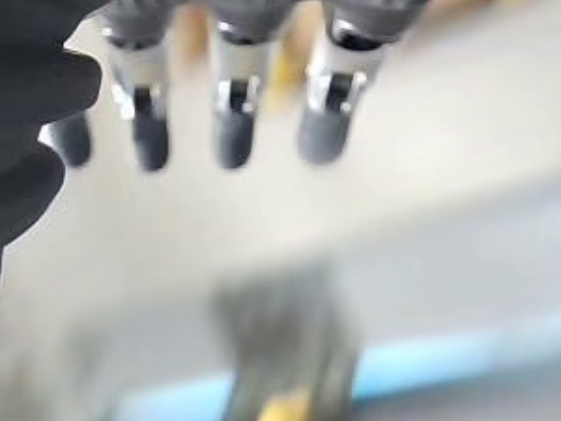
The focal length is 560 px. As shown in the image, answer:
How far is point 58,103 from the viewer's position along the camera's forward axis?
63mm

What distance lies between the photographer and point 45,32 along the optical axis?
5.9 centimetres

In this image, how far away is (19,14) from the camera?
0.05 meters

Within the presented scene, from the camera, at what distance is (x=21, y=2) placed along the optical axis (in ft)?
0.17

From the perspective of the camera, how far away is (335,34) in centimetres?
14.5

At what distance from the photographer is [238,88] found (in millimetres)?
182

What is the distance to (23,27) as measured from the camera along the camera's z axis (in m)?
0.06

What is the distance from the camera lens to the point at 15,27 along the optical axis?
54mm
